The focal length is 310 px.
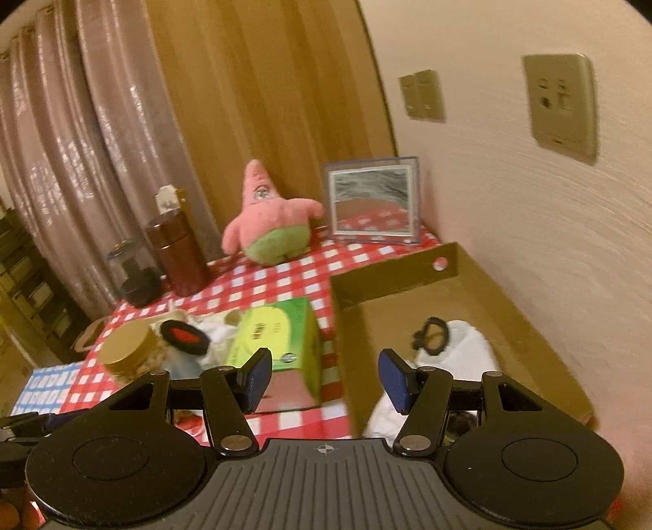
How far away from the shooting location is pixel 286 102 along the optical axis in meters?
0.639

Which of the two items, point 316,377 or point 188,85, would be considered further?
point 188,85

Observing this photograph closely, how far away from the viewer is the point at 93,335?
1737 millimetres

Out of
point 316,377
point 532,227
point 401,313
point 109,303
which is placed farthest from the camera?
point 109,303

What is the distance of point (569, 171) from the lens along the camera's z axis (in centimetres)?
19.8

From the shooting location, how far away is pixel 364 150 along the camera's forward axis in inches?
28.46

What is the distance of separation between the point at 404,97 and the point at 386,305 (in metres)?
0.422

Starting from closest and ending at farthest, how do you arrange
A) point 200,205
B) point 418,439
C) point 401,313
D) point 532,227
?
point 418,439 → point 532,227 → point 401,313 → point 200,205

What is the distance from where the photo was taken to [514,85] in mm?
220

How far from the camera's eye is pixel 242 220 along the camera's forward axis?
660mm

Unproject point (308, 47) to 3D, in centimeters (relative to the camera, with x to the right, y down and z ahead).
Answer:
(-4.1, -55.3, 56.9)

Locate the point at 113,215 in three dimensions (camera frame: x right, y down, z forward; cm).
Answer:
(-126.8, -39.0, 147.1)

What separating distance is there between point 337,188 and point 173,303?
482 millimetres

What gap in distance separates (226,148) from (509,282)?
679 millimetres

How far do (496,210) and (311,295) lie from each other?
0.351 meters

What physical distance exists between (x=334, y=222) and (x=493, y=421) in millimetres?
651

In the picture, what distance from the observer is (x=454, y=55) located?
0.296m

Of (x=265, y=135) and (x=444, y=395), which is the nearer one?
(x=444, y=395)

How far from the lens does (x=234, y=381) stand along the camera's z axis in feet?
0.342

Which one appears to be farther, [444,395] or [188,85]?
[188,85]

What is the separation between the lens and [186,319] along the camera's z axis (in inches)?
20.44

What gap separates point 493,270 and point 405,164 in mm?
276

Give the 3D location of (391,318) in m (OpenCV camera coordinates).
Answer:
(0.099, 0.057, 0.449)
